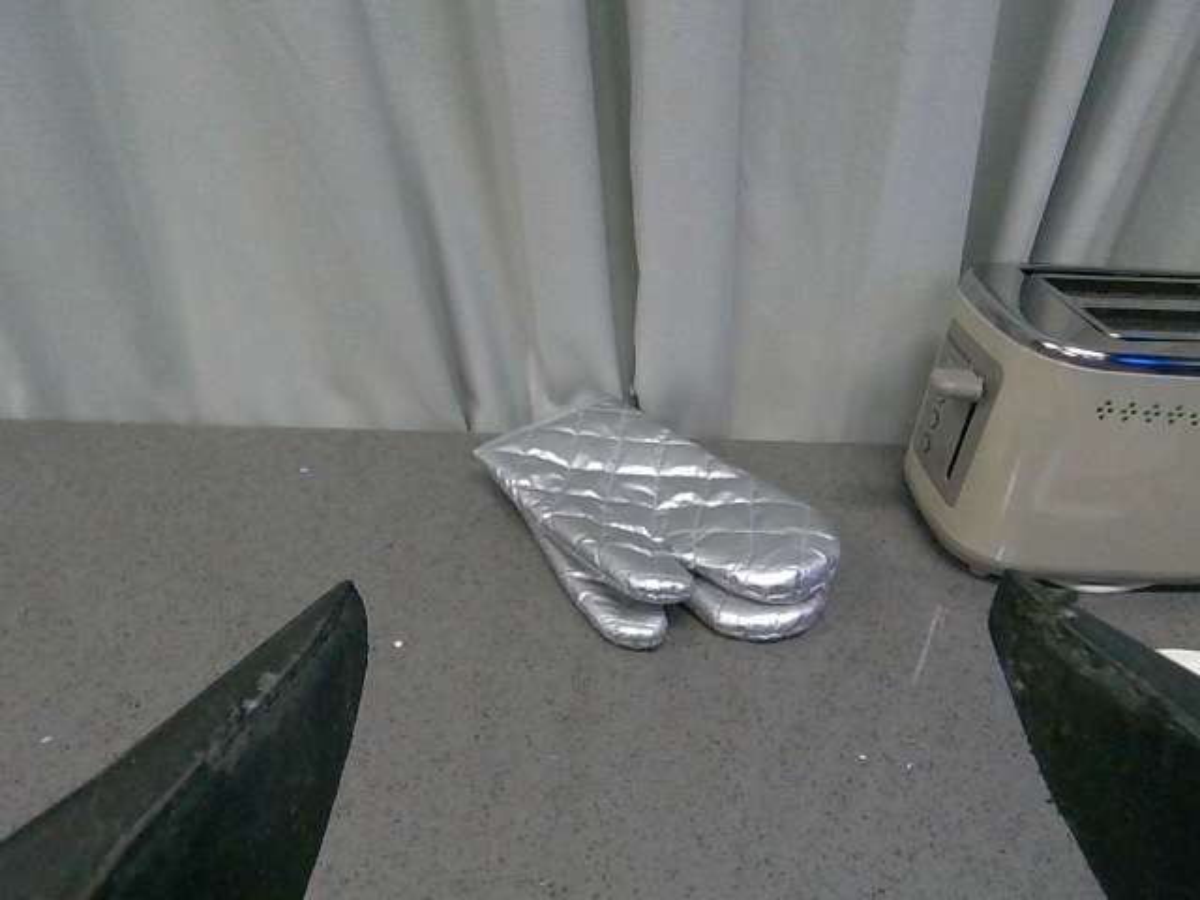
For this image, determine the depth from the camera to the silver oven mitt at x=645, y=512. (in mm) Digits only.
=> 545
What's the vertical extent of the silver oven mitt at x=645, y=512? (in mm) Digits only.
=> 51
